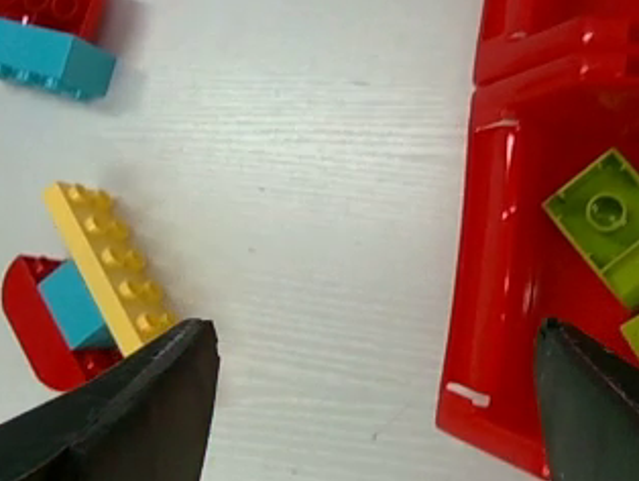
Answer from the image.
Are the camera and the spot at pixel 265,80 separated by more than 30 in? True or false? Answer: False
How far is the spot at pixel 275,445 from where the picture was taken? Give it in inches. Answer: 12.8 in
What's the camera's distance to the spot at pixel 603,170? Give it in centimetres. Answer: 26.9 cm
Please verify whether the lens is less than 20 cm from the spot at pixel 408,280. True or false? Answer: False
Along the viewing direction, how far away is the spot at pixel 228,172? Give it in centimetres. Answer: 34.3 cm
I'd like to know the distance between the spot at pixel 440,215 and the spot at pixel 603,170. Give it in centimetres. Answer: 6.7 cm
